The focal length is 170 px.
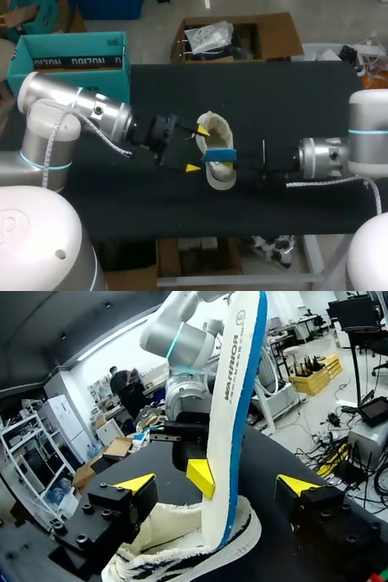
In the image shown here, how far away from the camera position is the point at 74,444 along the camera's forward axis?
11.002 ft

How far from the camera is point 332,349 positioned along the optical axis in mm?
2575

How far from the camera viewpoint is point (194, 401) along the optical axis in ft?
0.934

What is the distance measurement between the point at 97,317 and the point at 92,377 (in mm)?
1674

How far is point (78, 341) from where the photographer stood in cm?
331.2

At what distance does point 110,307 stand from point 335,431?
201.26 inches

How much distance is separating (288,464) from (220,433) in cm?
19.4

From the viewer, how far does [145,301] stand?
3.273 metres

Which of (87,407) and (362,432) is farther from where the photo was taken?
(87,407)

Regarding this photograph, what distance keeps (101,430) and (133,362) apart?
198.9 centimetres

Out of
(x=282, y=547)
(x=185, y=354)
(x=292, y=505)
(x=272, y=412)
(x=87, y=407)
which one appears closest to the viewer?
(x=292, y=505)

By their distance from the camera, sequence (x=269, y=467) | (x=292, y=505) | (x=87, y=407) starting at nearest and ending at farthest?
(x=292, y=505) < (x=269, y=467) < (x=87, y=407)

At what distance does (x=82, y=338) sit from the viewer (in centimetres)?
331.9

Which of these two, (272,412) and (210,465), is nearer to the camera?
(210,465)

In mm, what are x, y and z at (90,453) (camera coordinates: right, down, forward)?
(-2381, 455, 3471)

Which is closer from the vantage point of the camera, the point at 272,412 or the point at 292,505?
the point at 292,505

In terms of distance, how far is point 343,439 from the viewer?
96.2 cm

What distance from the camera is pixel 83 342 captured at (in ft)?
11.053

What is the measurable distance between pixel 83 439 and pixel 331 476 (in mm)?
4688

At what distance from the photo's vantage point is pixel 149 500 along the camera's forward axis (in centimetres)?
10.4

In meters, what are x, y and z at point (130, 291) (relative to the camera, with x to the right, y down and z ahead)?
(-1.710, -3.391, 2.895)

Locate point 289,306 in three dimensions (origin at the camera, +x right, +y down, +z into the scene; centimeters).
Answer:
(306.5, -428.3, 385.3)

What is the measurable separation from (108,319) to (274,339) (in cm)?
398.6
